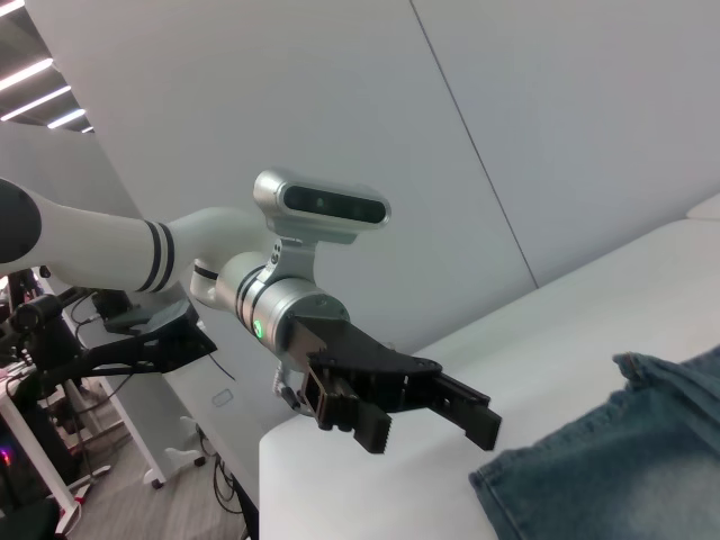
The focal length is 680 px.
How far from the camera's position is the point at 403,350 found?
2.854 feet

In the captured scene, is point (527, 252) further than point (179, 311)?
No

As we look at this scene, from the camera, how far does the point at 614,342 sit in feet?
2.032

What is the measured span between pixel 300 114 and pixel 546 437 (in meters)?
0.480

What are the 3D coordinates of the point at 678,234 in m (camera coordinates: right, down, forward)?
(0.371, -0.044, 0.818)

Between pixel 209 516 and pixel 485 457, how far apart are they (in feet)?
7.367

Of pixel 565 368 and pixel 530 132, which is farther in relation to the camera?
pixel 530 132

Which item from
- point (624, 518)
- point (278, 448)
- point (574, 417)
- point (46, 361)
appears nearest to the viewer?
point (624, 518)

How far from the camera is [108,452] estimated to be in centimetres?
409.3

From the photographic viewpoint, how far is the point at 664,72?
86.7cm

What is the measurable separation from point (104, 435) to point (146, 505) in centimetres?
161.7

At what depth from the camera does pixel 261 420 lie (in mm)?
856

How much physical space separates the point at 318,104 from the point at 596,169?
0.363 meters

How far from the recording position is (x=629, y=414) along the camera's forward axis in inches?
19.09

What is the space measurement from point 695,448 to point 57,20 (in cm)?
74.8

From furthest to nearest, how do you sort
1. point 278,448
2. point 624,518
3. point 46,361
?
point 46,361
point 278,448
point 624,518

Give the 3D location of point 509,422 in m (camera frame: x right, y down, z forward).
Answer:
(0.118, 0.126, 0.570)

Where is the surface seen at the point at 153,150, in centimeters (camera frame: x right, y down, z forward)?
(-24.8, -14.1, 79.5)

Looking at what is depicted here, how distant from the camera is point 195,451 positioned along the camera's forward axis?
329.9cm

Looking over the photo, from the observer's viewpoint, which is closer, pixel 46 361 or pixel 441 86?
pixel 441 86

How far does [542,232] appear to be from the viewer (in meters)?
0.878

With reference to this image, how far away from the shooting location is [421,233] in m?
0.857

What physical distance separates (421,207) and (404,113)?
11.7cm
